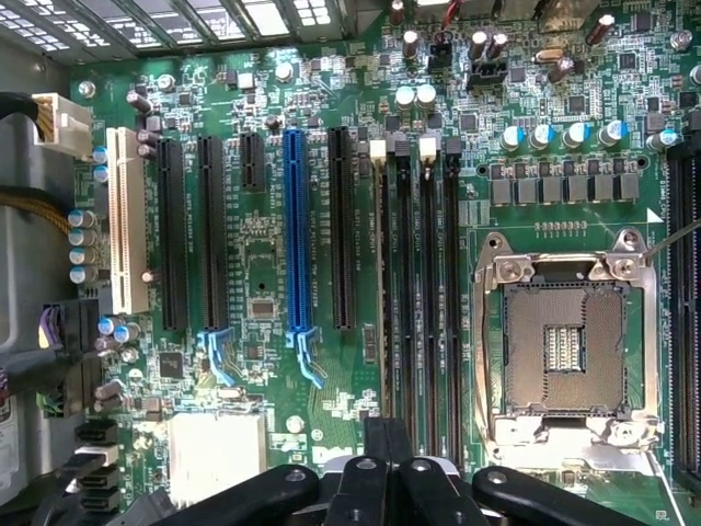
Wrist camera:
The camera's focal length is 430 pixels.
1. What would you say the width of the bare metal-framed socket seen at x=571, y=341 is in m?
Close to 0.078 meters.
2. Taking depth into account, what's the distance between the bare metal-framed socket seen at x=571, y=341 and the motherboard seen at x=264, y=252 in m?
About 0.143 meters.
